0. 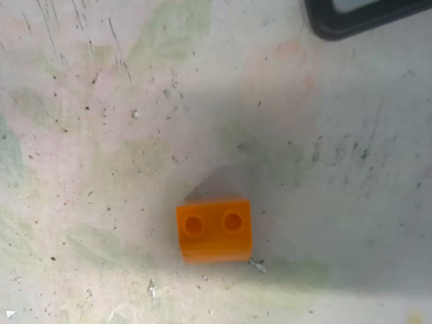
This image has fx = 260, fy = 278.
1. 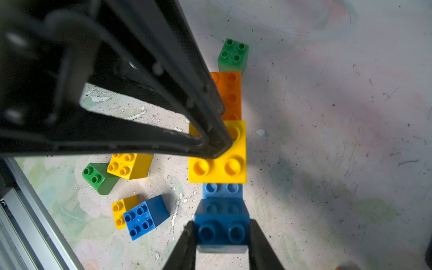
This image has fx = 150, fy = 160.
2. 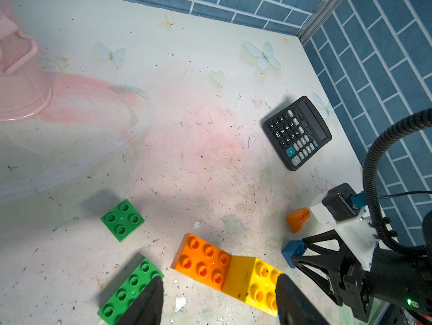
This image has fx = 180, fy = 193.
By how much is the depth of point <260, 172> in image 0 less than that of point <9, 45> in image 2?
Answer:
2.7 cm
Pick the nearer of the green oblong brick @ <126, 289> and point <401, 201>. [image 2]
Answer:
The green oblong brick @ <126, 289>
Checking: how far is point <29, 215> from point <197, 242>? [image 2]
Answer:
About 18.8 cm
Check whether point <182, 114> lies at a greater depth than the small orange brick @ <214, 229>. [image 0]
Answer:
Yes
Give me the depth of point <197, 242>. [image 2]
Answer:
About 16.3 cm
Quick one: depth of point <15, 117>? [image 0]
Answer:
About 14.2 cm
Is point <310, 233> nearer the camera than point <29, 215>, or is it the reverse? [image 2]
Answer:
Point <29, 215>
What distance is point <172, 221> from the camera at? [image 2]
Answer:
About 25.3 cm
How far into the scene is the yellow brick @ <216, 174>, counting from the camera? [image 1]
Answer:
About 8.0 cm
